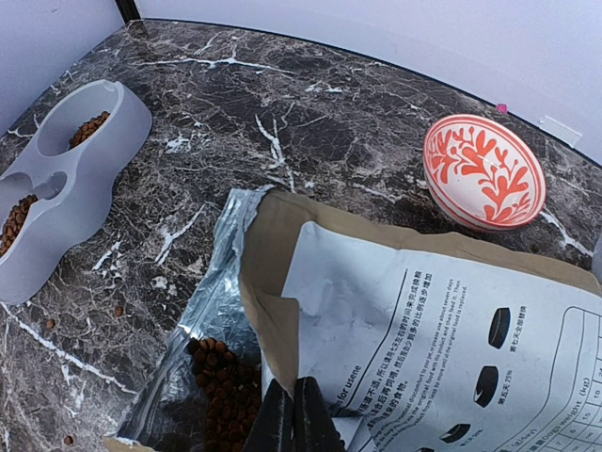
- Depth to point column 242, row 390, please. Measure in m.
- ~0.196 metres
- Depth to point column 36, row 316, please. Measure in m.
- ~0.250 metres
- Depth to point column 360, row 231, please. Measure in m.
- ~0.161 metres
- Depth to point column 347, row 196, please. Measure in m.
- ~0.287 metres
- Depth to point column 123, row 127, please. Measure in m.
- ~0.312 metres
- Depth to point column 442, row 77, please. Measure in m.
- ~0.380 metres
